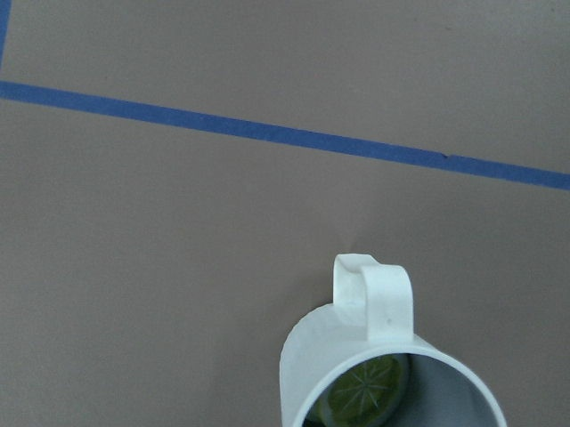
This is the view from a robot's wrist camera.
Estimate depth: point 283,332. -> 24.1 centimeters.
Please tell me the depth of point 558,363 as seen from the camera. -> 25.0 centimeters.
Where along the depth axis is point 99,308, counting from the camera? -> 23.4 centimeters.
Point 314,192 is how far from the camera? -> 24.2 centimeters.
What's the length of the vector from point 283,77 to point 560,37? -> 17.2 centimeters.
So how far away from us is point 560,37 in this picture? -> 25.2 centimeters.
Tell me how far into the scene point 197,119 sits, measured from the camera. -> 23.8 centimeters.
